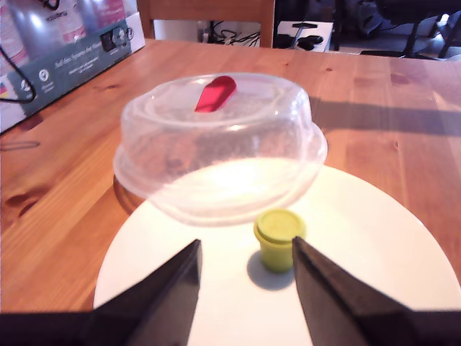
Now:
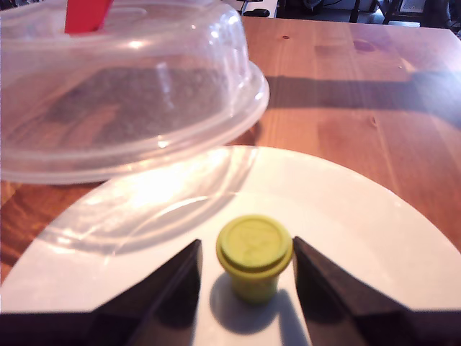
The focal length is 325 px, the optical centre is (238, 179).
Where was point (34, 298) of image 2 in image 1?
[133, 247]
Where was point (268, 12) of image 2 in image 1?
[321, 38]
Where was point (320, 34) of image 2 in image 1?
[360, 67]
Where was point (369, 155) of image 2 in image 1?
[387, 173]
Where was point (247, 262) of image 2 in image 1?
[272, 235]
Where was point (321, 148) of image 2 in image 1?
[347, 164]
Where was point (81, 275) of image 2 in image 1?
[162, 238]
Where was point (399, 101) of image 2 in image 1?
[423, 129]
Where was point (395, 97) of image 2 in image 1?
[420, 126]
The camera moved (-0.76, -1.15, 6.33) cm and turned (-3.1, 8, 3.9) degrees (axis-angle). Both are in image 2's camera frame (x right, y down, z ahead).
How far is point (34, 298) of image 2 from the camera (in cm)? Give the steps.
Match in image 1: (133, 247)
Lens distortion: small
Corrected for the turn = (133, 247) rotated by (3.1, -8, -3.9) degrees = (86, 241)
Parallax in y = 241 − 298 = -57 px
Pixels from centre = 241 − 179 = 62 px
Depth = (focal length × move down − pixels from centre × move ahead) / parallax = (325 × (-1.15) − 62 × 6.33) / (-57) = (-373.75 − 392.46) / (-57) = -766.21 / (-57) = 13.4 cm
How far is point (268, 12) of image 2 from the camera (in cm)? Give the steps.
Match in image 1: (321, 38)
Lens distortion: small
Corrected for the turn = (321, 38) rotated by (3.1, -8, -3.9) degrees = (265, 16)
Parallax in y = 16 − 12 = 4 px, too small to triangulate
Estimated depth ≈ 160.6 cm
